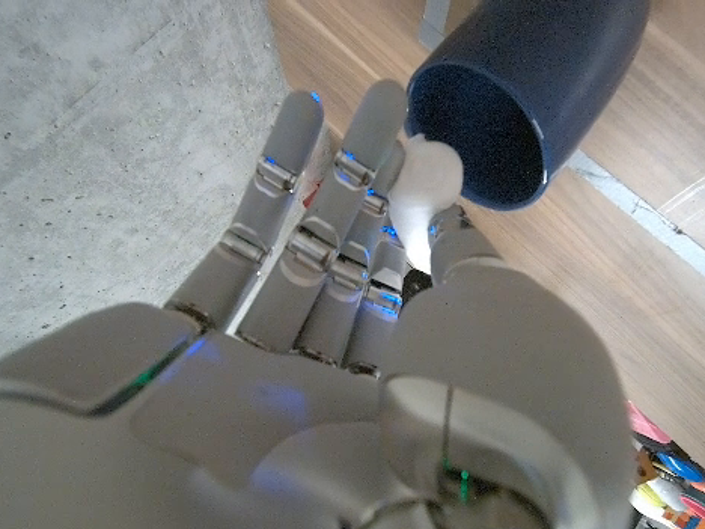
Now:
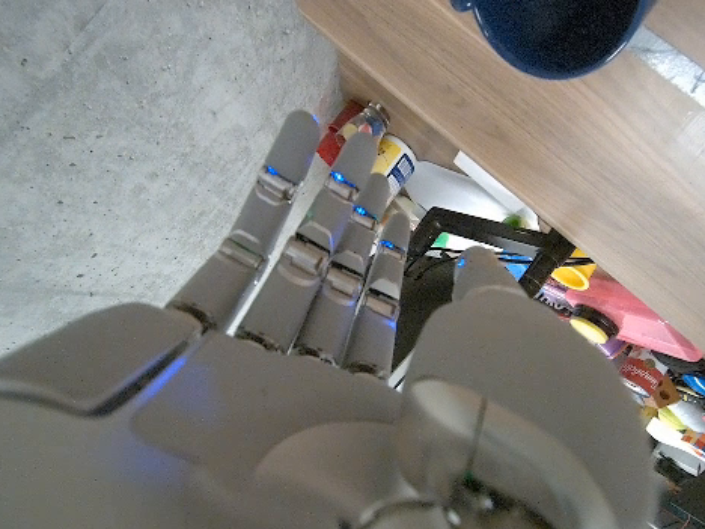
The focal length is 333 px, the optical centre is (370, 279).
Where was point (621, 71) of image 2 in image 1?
[571, 186]
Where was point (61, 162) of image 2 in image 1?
[36, 221]
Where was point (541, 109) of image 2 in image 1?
hidden
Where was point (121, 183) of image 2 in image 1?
[98, 238]
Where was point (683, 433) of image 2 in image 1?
[663, 509]
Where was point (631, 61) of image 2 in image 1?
[578, 180]
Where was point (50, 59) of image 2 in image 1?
[35, 132]
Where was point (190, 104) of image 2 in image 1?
[176, 167]
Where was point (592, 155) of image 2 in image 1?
[552, 250]
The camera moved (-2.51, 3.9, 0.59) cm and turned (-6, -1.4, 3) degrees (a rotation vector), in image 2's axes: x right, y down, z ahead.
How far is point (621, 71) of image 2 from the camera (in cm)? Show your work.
Same point in image 1: (571, 186)
Lens distortion: small, but non-square pixels can throw off triangulation
Estimated depth ~ 25.4 cm
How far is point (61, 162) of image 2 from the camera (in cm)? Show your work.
Same point in image 1: (36, 221)
Lens distortion: small, but non-square pixels can throw off triangulation
Estimated depth ~ 35.8 cm
